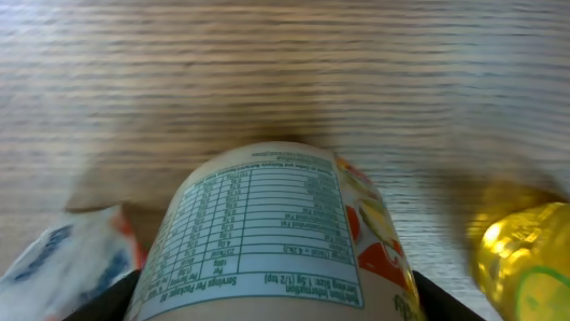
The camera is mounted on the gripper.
### What's the distance to the yellow bottle @ 543,257 from the camera position, in mm?
approximately 123 mm

### For this image, determine the depth of the packet @ 48,279. Measure in mm.
approximately 96 mm

### depth of the spot at pixel 430,134
Measure in mm.
approximately 123 mm

### Give me the depth of the spot at pixel 393,40. Measure in mm.
approximately 107 mm

### Distance, the packet @ 48,279 to the spot at pixel 393,40, in mm?
approximately 123 mm

### The spot at pixel 244,245 or the spot at pixel 186,29: which one is nearer the camera?
the spot at pixel 244,245

### What depth does the camera see the spot at pixel 226,143 at, in mm?
approximately 118 mm

### Please tell me the depth of the spot at pixel 161,2 as seen from the camera. Measure in mm.
approximately 97 mm

